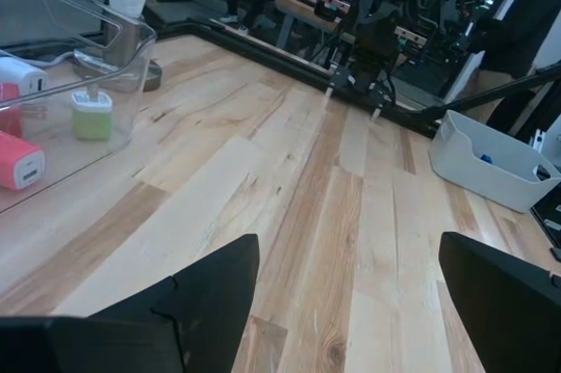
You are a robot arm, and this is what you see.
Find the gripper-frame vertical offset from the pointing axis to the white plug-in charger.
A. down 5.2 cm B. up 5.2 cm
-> B.
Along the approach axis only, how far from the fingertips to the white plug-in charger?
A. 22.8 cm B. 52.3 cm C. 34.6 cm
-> A.
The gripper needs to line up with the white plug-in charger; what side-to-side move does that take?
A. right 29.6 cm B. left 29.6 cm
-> B.
